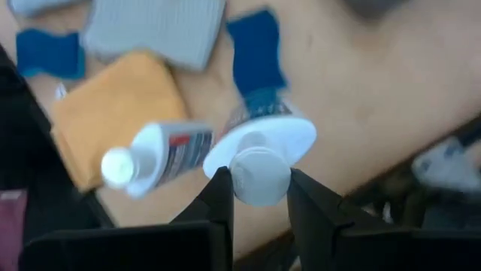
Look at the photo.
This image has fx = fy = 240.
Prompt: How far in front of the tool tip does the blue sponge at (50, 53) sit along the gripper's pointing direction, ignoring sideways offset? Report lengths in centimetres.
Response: 29.7 centimetres

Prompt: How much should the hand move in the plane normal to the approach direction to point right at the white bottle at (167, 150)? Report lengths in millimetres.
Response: left by 74 millimetres, then down by 29 millimetres

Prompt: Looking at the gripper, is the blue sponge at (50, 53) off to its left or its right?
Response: left

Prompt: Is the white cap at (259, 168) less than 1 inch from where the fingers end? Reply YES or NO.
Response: YES

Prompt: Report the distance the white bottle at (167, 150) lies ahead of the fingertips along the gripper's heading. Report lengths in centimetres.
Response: 9.6 centimetres

